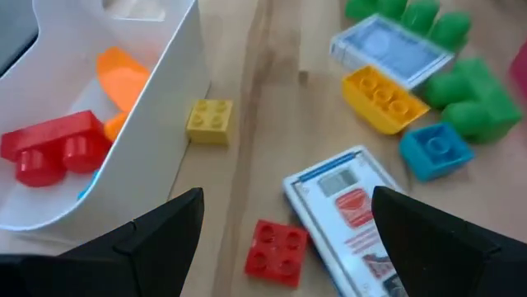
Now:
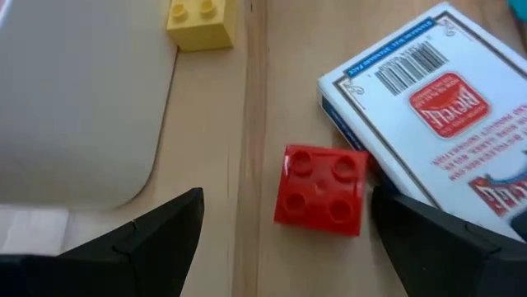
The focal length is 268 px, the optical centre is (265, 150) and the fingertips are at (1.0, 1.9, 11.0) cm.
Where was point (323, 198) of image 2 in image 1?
[277, 258]
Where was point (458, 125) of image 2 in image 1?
[360, 221]
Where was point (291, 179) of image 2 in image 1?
[258, 243]
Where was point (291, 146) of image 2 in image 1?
[261, 221]
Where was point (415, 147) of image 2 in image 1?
[335, 231]
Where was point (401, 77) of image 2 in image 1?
[331, 187]
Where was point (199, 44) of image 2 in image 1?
[206, 140]
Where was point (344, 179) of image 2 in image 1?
[292, 247]
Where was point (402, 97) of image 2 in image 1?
[330, 199]
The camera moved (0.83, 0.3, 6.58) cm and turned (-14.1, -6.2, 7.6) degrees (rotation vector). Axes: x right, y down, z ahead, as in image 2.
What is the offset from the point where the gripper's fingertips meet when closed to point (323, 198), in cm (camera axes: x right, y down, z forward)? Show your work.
In image 1: (277, 258)
Lens distortion: small
Corrected for the turn = (277, 258) rotated by (14.1, 6.2, -7.6) degrees = (314, 184)
Shift in y = 184 - 198 = -14 px
Pixels from centre = 184 - 150 = 34 px
Depth = (focal length · move down - pixels from centre · move ahead) / shift = (268 · 0.3 - 34 · 6.58) / (-14) = (80.4 - 223.72) / (-14) = -143.32 / (-14) = 10.2 cm
Right of the camera = (x - centre x) · depth / focal length = (323 - 265) · 10.2 / 268 = 2.2 cm
Down from the camera = (y - centre y) · depth / focal length = (198 - 150) · 10.2 / 268 = 1.8 cm
From the fingertips = (right, down, depth) - fingertips = (2.2, 1.8, 10.2) - (1.0, 1.9, 11.0) = (1.2, -0.1, -0.8) cm
If I closed now, would that point be between the fingertips? yes
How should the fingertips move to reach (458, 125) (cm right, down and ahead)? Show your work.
In image 1: (360, 221)
Lens distortion: small
Corrected for the turn = (360, 221) rotated by (14.1, 6.2, -7.6) degrees = (395, 140)
Shift in x = 395 - 458 = -63 px
Pixels from centre = 395 - 265 = 130 px
Depth = (focal length · move right - pixels from centre · move ahead) / shift = (268 · 0.83 - 130 · 6.58) / (-63) = (222.44 - 855.4) / (-63) = -632.96 / (-63) = 10.0 cm
Right of the camera = (x - centre x) · depth / focal length = (458 - 265) · 10.0 / 268 = 7.2 cm
Down from the camera = (y - centre y) · depth / focal length = (125 - 150) · 10.0 / 268 = -0.9 cm
From the fingertips = (right, down, depth) - fingertips = (7.2, -0.9, 10.0) - (1.0, 1.9, 11.0) = (6.2, -2.8, -1.0) cm
If I closed now, would that point be between the fingertips? no
